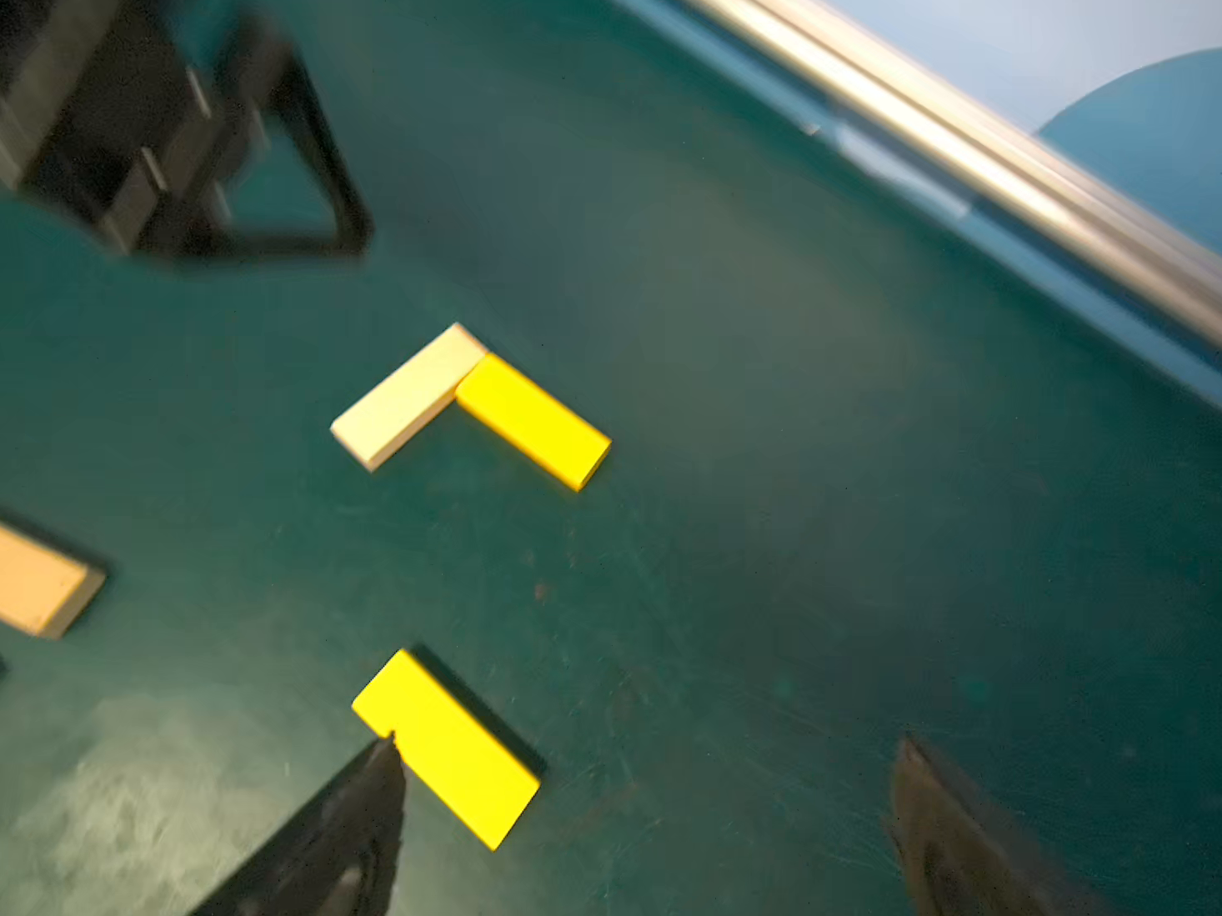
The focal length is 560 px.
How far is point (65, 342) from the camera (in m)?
0.320
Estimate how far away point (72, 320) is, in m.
0.325
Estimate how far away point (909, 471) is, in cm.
38.2
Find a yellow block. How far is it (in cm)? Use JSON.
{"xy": [458, 758], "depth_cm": 27.0}
